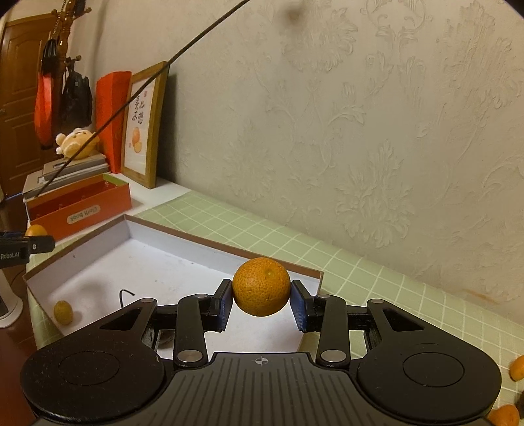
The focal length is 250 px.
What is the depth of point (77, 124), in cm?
92.3
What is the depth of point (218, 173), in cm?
56.6
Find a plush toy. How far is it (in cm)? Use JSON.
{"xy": [69, 144], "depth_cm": 66.7}
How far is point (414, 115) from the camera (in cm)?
27.4
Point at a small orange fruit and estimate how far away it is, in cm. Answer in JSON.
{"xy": [261, 283], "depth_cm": 13.2}
